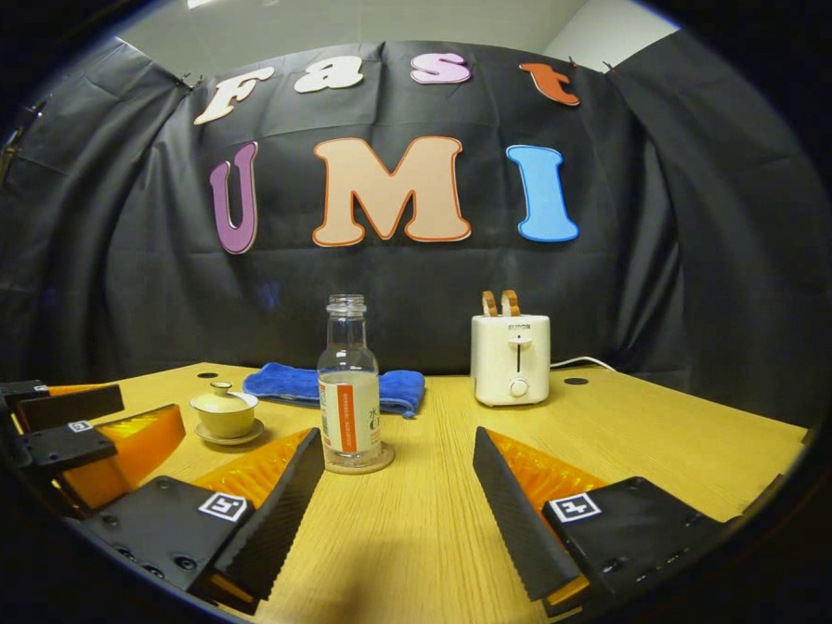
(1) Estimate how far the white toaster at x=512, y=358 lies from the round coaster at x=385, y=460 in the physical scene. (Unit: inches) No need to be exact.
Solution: 11in.
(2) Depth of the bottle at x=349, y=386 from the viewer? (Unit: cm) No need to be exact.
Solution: 28cm.
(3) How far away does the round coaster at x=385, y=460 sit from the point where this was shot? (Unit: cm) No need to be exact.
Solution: 30cm.
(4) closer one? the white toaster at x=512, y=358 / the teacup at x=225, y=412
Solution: The teacup.
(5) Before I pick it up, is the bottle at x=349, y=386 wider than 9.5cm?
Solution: No.
